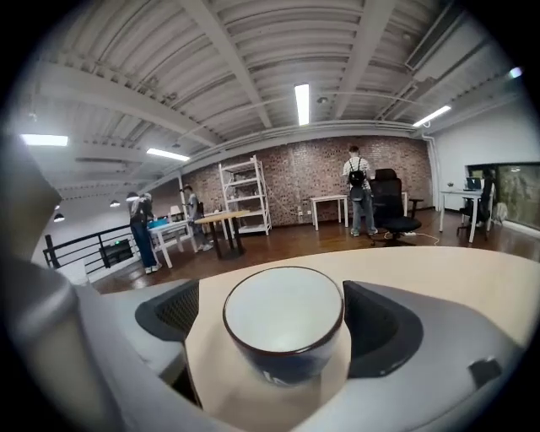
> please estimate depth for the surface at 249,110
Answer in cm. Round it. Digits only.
237
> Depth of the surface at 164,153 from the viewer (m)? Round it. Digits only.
2.28
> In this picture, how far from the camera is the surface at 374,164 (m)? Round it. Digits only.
2.99
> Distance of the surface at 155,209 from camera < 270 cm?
no
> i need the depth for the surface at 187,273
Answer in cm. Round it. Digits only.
178
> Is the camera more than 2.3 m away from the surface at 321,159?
yes
